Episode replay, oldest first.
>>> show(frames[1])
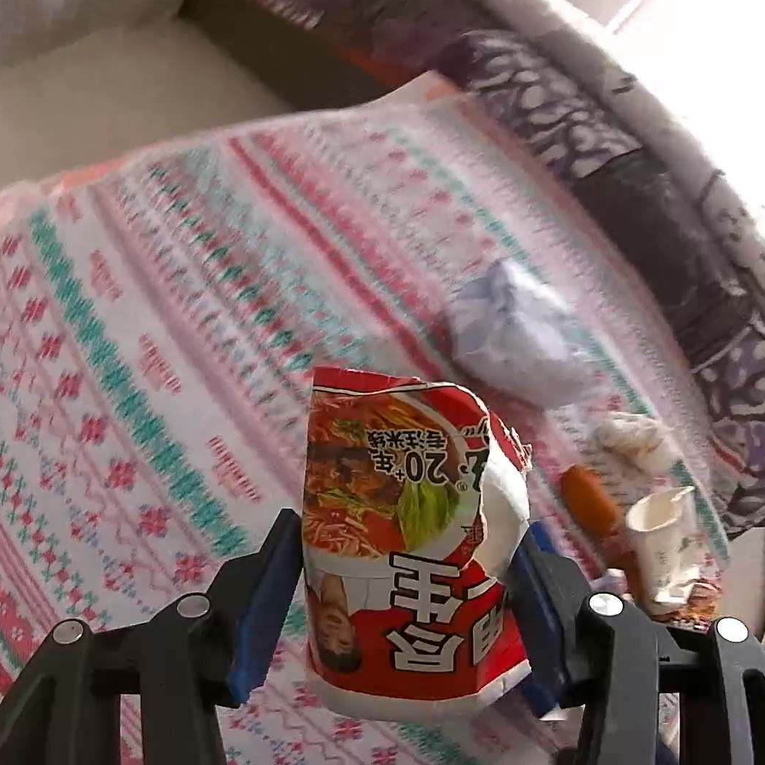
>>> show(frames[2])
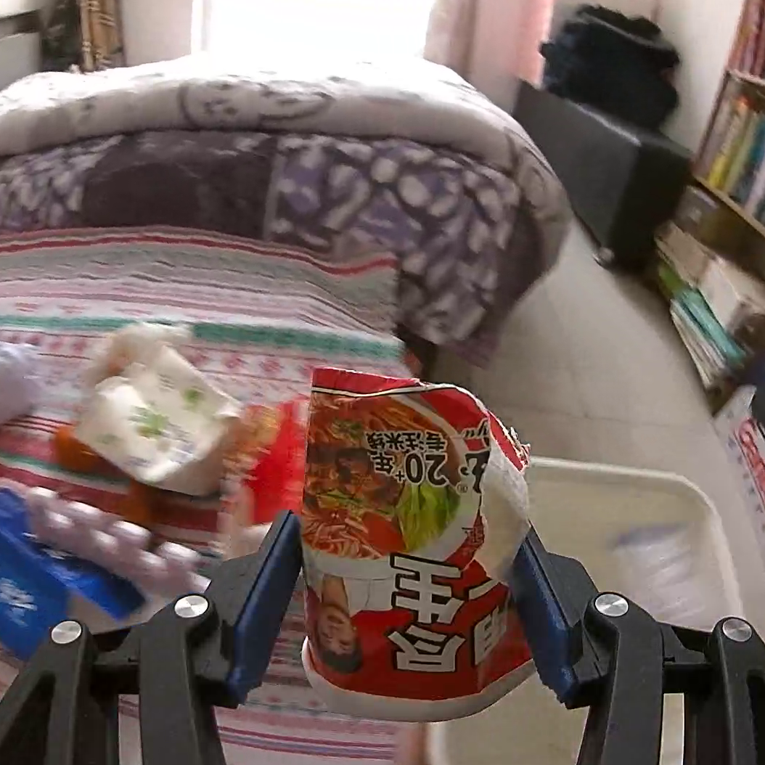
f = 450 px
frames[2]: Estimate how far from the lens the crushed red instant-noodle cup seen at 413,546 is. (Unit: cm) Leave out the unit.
9.3

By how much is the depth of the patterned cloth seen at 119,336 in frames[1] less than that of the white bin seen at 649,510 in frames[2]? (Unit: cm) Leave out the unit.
10.0

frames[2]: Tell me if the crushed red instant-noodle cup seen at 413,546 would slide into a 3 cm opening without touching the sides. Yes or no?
no

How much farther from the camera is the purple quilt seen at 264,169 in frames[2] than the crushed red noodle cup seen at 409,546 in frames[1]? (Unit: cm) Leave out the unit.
33.9

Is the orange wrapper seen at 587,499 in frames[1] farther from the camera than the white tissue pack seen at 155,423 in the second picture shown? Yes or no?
yes

